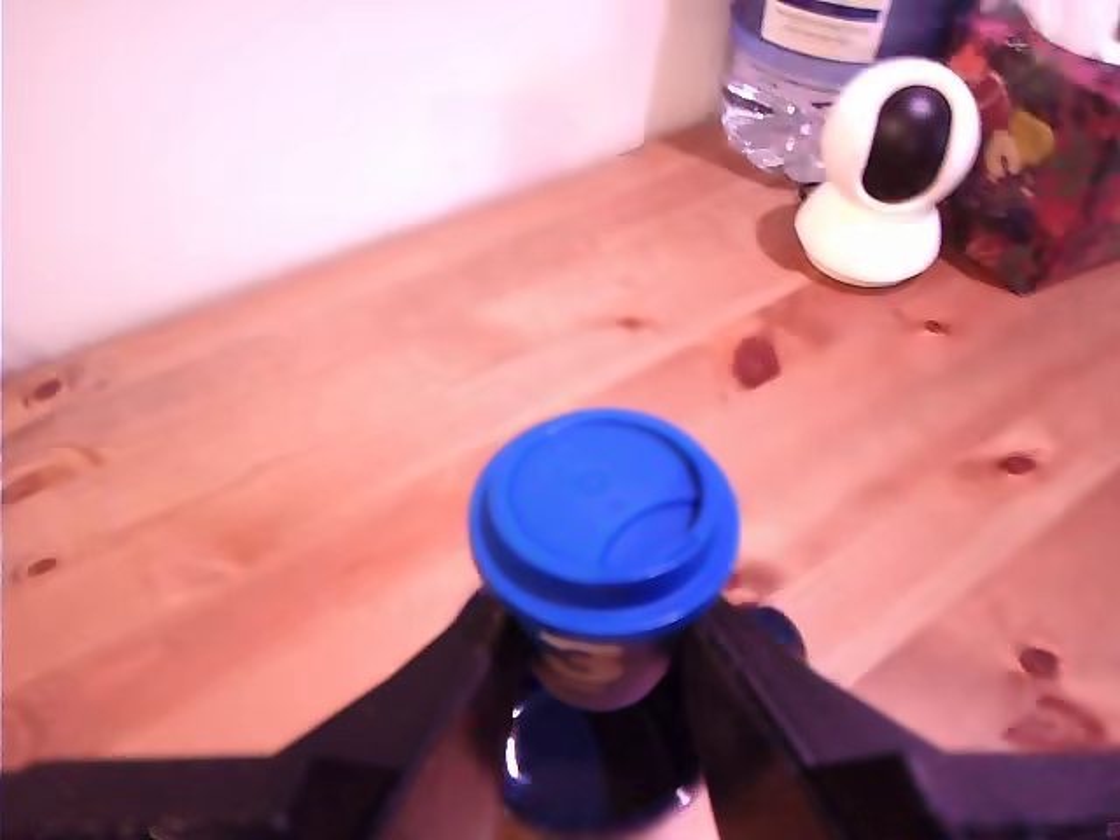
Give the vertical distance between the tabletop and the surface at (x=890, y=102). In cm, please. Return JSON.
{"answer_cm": 10.4}
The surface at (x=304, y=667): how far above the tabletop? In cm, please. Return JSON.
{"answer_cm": 0.0}
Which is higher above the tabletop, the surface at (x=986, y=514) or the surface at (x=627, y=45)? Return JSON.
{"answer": "surface at (x=627, y=45)"}
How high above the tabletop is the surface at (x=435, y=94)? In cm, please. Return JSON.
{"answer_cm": 7.9}
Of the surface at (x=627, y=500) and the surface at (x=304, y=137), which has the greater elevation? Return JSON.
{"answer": "surface at (x=627, y=500)"}
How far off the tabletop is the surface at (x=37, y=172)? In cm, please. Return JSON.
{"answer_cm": 9.7}
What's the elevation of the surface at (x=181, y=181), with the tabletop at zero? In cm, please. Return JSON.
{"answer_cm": 7.2}
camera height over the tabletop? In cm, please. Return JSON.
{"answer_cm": 29.8}
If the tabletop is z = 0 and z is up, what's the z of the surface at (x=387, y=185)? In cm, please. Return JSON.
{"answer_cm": 3.2}
